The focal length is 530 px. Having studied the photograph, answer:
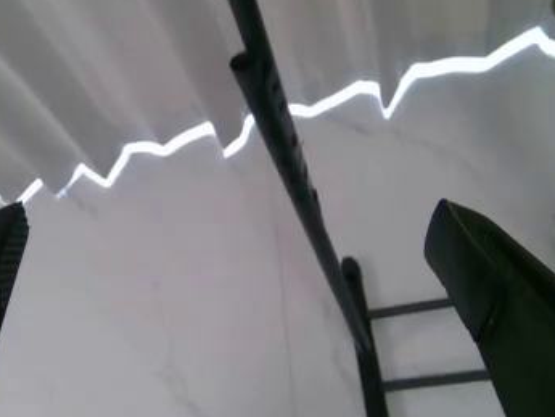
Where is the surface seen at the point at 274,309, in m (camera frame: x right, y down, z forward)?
(-0.010, 0.223, 1.147)

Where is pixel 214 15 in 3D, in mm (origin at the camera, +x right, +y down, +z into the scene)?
(-144, -434, 1186)

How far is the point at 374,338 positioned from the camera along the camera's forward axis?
3.493ft

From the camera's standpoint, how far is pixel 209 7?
1165 millimetres

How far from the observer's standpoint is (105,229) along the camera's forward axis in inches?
54.39

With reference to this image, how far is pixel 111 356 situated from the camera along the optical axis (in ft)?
3.83

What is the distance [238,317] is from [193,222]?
0.30m

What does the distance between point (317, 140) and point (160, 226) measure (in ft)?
1.51

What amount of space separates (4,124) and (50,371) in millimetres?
644

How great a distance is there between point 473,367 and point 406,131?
0.58 m

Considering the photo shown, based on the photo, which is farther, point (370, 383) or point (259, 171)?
point (259, 171)

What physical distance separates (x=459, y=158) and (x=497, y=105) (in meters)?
0.17

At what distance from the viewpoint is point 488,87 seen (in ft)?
4.38

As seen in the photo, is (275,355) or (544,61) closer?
(275,355)

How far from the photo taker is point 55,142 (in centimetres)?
136.9

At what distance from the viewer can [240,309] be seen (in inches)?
45.84

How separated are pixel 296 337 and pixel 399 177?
43.7cm

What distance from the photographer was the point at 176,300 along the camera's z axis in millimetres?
1214

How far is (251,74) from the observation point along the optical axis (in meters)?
0.42

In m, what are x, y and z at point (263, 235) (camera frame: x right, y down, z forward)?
(-0.039, 0.067, 1.259)

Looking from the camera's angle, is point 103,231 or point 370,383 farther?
point 103,231
